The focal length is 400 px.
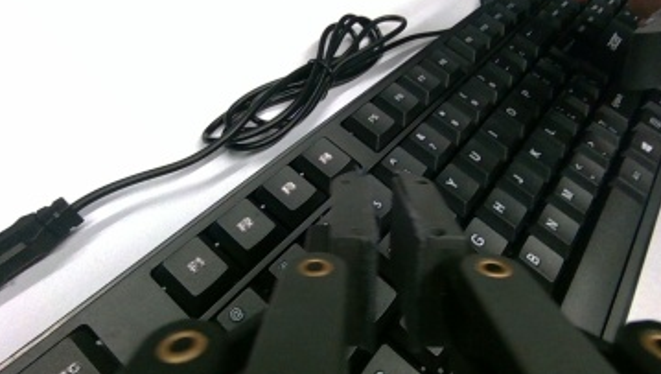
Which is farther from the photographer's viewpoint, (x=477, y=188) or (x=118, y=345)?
(x=477, y=188)

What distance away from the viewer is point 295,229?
12.9cm

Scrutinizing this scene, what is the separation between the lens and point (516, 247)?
141 millimetres

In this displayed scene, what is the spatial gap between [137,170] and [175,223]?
0.028m

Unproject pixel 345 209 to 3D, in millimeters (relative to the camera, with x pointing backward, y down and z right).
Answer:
(-86, 5, 3)

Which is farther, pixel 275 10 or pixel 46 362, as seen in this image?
pixel 275 10

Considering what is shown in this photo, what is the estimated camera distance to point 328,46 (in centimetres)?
19.7

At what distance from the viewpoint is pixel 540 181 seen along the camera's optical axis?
0.157m

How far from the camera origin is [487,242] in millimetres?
136

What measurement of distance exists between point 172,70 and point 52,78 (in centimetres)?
4.8

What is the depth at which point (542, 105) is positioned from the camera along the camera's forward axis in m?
0.185

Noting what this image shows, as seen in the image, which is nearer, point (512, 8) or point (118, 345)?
point (118, 345)

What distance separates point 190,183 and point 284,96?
2.34 inches

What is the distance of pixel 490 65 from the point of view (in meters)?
0.195

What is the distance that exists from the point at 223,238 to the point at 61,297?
0.053m

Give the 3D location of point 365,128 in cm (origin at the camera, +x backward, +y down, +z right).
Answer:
(-15.5, -2.3, 1.4)

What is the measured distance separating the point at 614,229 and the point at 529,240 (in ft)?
0.134

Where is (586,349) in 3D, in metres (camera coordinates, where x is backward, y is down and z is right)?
(-0.050, 0.021, 0.033)

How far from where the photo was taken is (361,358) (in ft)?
0.361

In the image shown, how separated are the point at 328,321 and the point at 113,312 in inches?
3.01

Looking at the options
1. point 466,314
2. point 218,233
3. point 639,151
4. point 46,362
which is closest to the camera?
point 466,314

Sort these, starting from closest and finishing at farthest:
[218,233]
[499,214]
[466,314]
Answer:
[466,314], [218,233], [499,214]

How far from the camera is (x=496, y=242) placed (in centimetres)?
13.7
